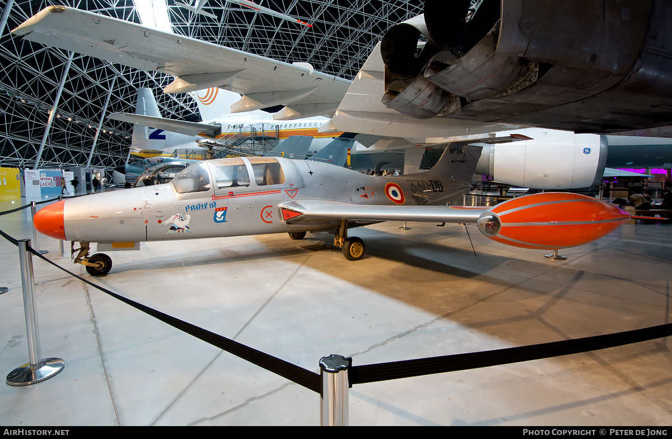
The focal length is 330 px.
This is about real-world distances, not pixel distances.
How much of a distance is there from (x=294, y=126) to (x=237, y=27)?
73.3 feet

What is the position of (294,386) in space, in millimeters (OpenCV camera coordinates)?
(-339, 1358, 2688)

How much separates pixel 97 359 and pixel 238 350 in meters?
2.47

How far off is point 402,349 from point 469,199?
53.0 ft

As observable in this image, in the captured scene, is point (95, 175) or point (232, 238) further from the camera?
point (95, 175)

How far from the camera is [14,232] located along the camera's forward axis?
8.95 meters

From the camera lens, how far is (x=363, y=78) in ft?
15.8

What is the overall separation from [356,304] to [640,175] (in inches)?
1478

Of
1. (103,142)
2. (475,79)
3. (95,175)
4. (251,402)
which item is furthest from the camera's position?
(103,142)

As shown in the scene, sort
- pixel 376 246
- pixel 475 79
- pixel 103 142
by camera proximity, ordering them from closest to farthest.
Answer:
1. pixel 475 79
2. pixel 376 246
3. pixel 103 142

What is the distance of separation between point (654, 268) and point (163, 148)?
109ft

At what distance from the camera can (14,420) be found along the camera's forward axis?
2279mm

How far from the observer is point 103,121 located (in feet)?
152

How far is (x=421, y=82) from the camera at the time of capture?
4113 millimetres

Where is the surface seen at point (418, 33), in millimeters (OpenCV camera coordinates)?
(935, -2113, 3766)

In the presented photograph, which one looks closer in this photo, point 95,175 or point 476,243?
point 476,243

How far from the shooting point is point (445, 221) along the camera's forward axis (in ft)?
14.9

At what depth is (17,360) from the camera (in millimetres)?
3045

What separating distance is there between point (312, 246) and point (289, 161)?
211cm

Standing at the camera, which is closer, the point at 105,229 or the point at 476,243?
the point at 105,229

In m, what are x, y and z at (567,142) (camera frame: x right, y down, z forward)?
(6.84, -2.27, 9.78)

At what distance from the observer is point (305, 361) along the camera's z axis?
3023 mm

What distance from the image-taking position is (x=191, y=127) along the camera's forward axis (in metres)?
21.2
